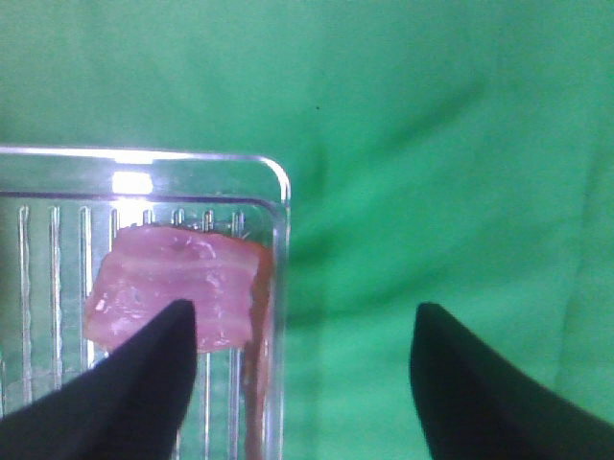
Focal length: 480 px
Could you estimate how far the point at column 135, row 247 is from the camera (inches)? A rough figure will do.
Answer:
Roughly 7 inches.
Is the point at column 261, row 280 less than 12 inches from the camera?
Answer:
Yes.
Need depth of the point at column 609, row 148 from the camera. Measure in inches. A rough figure will do.
Answer:
Roughly 7 inches.
